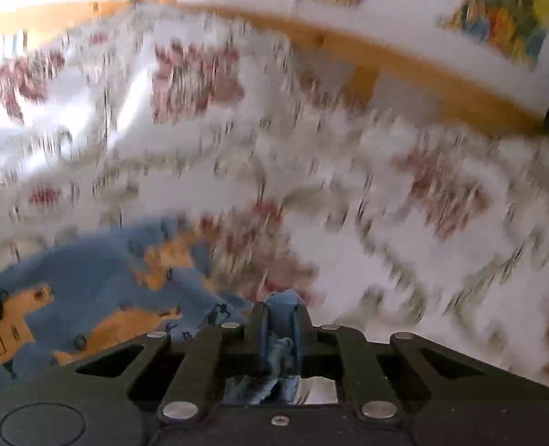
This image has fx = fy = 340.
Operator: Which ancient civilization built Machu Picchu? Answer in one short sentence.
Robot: The Inca built Machu Picchu.
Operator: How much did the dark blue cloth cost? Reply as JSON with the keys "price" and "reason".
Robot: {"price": null, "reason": "The photo can't show what the cloth cost."}
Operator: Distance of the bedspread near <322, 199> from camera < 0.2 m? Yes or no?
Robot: No
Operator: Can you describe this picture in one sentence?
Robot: A black gripper holds a bunched-up part of a dark blue cloth with orange-brown patches, over a pale bed cover with a reddish floral pattern.
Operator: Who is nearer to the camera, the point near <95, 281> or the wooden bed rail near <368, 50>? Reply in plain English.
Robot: The closer one is the point near <95, 281>.
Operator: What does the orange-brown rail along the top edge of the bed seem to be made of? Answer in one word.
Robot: Wood
